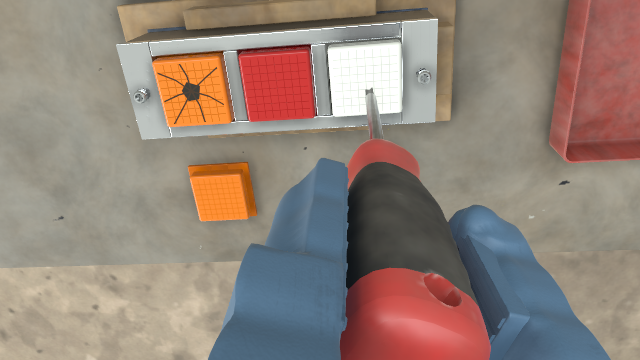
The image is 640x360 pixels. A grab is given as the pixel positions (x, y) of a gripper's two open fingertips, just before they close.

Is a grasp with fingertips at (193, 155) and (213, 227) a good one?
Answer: Yes

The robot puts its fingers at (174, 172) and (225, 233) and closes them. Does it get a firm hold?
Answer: No

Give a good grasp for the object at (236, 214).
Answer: [[187, 193], [261, 189]]

